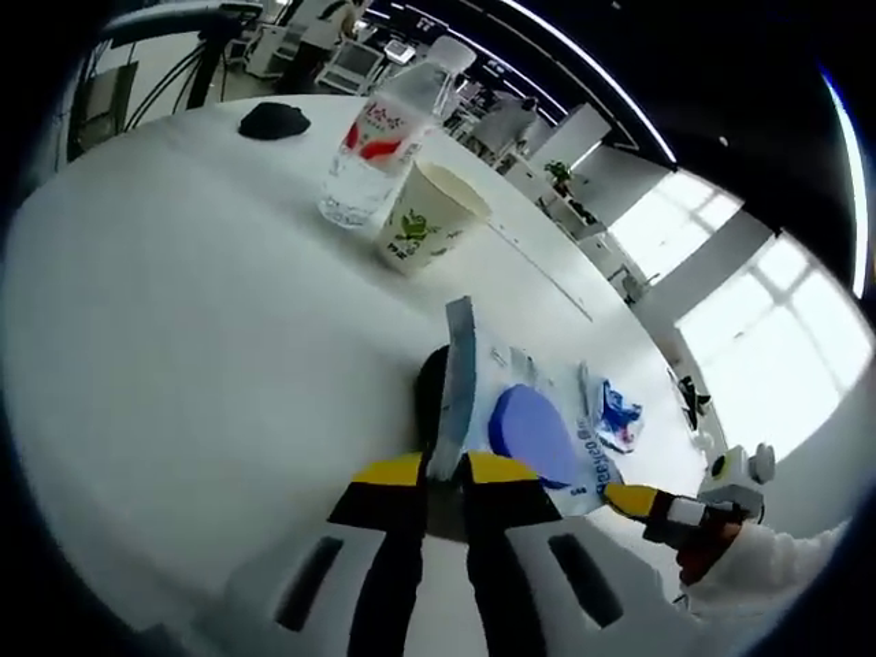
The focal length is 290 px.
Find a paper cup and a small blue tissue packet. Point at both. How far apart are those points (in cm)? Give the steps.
Paper cup: pixel (435, 211), depth: about 19.1 cm
Small blue tissue packet: pixel (509, 404), depth: about 16.1 cm
Gap in the image plane: about 13.3 cm
Depth gap = 19.1 - 16.1 = 3.0 cm
Total distance = sqrt(gap in the image plane^2 + depth gap^2) = sqrt(13.3^2 + 3.0^2) = 13.6 cm
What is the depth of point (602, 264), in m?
3.206
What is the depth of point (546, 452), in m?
0.157
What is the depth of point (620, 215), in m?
3.836
